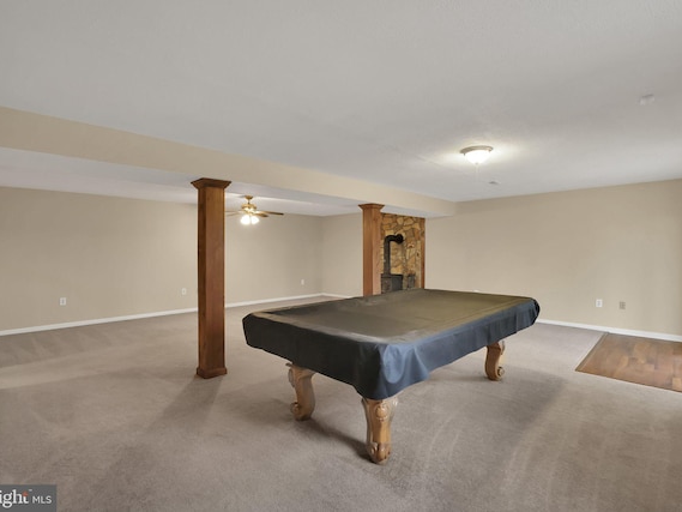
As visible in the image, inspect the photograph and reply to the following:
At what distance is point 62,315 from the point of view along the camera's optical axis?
5600mm

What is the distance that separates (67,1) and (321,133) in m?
1.75

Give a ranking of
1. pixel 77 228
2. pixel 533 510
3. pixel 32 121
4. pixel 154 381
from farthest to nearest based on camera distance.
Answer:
pixel 77 228 → pixel 154 381 → pixel 32 121 → pixel 533 510

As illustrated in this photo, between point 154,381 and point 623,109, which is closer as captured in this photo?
point 623,109

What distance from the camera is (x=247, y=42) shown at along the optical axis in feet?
5.43

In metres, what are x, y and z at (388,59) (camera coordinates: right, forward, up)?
(0.25, 1.77, 0.99)

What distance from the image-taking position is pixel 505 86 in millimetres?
2026

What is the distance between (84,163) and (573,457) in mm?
3983

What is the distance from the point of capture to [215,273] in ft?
11.6

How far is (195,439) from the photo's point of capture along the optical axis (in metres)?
2.31

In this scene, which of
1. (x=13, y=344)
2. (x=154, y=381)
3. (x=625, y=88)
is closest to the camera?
(x=625, y=88)

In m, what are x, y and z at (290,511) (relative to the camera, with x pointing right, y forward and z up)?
(-0.23, 1.64, -1.18)

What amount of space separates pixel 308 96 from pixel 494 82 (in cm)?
111

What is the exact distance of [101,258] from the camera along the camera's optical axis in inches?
233

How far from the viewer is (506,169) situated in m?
4.02

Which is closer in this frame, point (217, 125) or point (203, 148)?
point (217, 125)

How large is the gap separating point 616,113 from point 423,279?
16.9ft

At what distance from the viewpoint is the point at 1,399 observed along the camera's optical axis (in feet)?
9.72

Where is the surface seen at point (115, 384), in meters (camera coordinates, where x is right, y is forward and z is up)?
(-2.03, 3.29, -1.16)

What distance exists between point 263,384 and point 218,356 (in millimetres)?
583

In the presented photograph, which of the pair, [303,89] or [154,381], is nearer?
[303,89]

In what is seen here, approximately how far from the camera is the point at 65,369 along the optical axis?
369 centimetres

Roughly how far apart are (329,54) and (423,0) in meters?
0.55
